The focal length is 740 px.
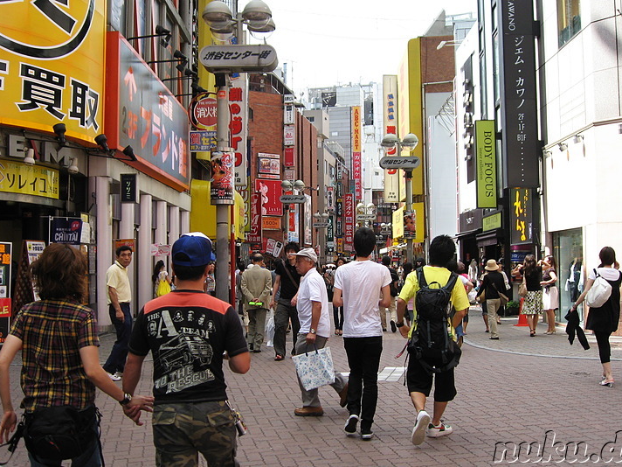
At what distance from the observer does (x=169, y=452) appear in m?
3.61

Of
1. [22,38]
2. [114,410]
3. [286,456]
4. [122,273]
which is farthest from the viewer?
[22,38]

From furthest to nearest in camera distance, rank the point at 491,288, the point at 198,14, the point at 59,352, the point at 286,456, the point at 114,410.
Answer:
the point at 198,14 > the point at 491,288 > the point at 114,410 > the point at 286,456 > the point at 59,352

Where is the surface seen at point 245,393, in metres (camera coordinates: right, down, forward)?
(-0.81, 1.99, 9.21)

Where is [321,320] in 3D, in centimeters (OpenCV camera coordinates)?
(12, 95, 810)

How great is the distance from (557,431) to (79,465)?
4663mm

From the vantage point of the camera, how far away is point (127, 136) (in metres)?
18.2

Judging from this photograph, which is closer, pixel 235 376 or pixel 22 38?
pixel 235 376

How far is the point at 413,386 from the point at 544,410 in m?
2.08

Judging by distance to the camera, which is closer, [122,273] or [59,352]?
[59,352]

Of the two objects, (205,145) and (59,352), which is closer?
(59,352)

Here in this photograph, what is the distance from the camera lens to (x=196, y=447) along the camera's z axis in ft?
12.0

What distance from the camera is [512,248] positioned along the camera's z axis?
2321 centimetres

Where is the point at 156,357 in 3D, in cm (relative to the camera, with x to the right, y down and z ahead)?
(-79, 63, 378)

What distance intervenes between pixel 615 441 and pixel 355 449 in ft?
7.50

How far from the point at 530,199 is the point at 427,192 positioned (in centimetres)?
3334

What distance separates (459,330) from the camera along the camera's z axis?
993cm

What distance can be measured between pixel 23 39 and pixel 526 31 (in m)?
13.5

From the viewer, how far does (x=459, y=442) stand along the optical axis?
6.56 metres

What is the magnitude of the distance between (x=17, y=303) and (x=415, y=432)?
9.98 metres

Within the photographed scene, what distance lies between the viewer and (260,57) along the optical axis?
13.6 m

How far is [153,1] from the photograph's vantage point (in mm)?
22876

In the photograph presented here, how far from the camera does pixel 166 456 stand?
3.61 meters
